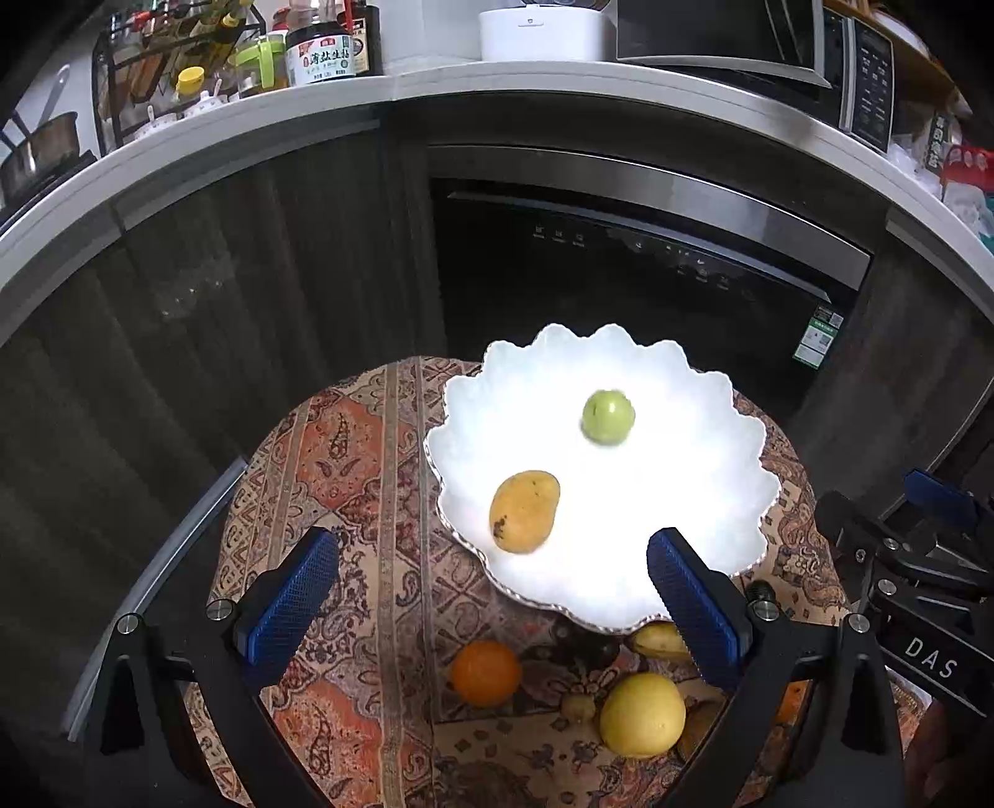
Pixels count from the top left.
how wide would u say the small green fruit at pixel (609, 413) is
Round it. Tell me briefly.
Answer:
About 5 cm.
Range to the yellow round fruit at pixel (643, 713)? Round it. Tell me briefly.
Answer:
Approximately 16 cm.
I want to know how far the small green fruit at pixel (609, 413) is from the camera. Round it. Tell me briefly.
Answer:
The depth is 32 cm.
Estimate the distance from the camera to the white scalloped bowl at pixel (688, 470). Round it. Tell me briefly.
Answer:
It's about 31 cm away.
